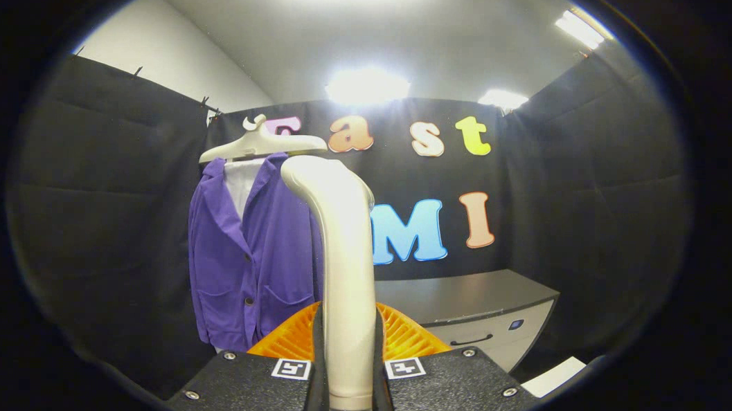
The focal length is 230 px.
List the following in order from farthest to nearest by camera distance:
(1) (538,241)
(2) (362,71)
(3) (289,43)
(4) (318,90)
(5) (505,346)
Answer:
(4) (318,90) → (2) (362,71) → (3) (289,43) → (1) (538,241) → (5) (505,346)

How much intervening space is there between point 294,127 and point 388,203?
66.0cm

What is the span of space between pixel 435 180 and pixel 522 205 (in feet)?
1.59

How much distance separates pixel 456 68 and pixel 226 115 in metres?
3.05

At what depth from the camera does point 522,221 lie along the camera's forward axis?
93.1cm

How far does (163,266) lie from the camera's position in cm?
68.5

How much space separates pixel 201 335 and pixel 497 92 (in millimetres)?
4444

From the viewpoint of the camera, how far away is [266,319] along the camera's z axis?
40.7 centimetres

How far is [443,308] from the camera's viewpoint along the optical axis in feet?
1.52

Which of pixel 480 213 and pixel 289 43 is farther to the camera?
pixel 289 43

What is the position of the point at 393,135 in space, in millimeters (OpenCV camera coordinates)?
(146, -410, 1106)

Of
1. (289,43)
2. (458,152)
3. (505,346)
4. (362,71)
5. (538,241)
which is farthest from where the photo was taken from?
(362,71)

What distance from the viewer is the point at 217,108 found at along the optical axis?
4.300 ft

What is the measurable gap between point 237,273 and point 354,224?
0.46 m

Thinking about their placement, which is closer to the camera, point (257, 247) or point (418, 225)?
point (257, 247)

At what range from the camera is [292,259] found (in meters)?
0.45

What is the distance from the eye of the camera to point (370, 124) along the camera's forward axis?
44.21 inches

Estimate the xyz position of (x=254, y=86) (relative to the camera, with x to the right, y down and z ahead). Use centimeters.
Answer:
(-170.2, -217.3, 278.5)

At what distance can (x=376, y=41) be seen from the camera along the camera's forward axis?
2115 millimetres

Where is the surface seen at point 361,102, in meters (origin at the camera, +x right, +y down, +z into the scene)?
(-0.013, -0.663, 1.159)

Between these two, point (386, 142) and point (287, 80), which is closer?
point (386, 142)

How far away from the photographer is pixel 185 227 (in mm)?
883

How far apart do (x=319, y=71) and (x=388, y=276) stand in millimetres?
3278
